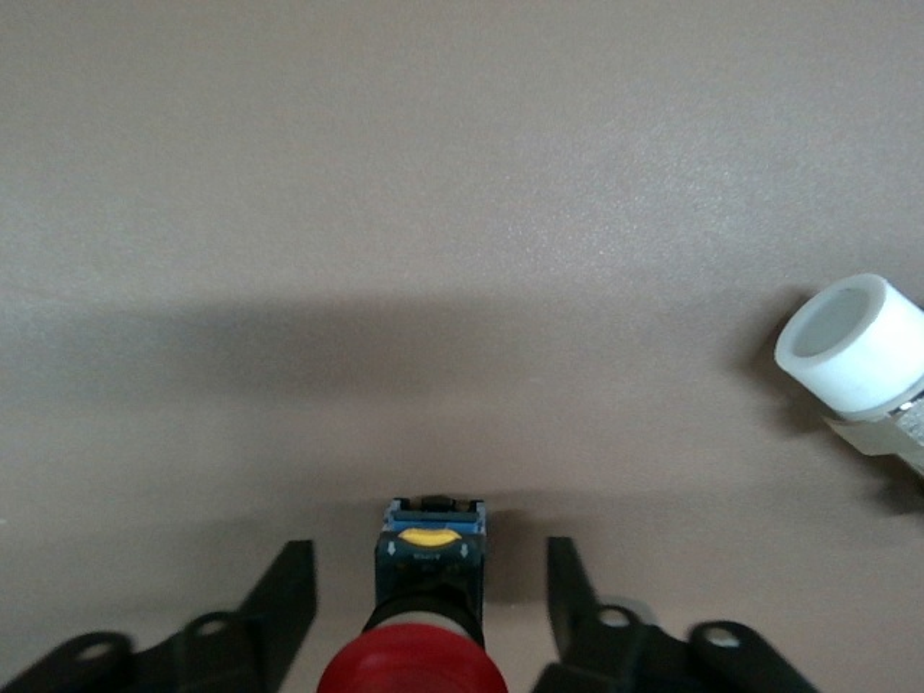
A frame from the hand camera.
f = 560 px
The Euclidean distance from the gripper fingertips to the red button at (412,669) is 0.063 m.
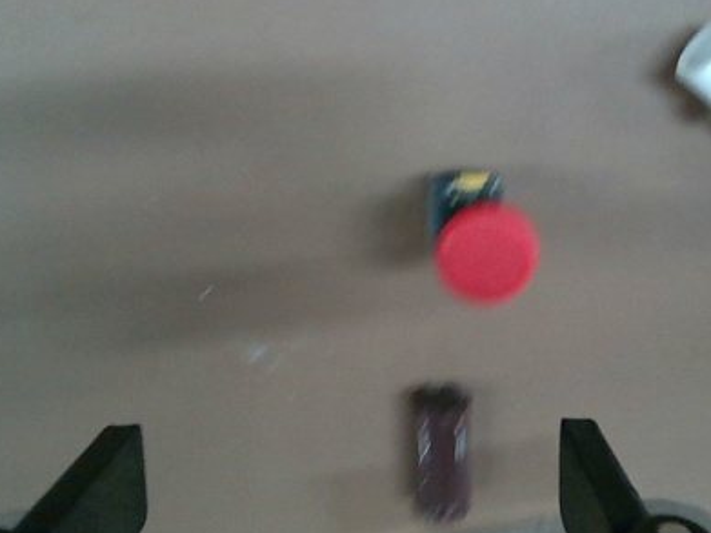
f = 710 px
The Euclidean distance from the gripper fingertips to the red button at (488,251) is 0.115 m.
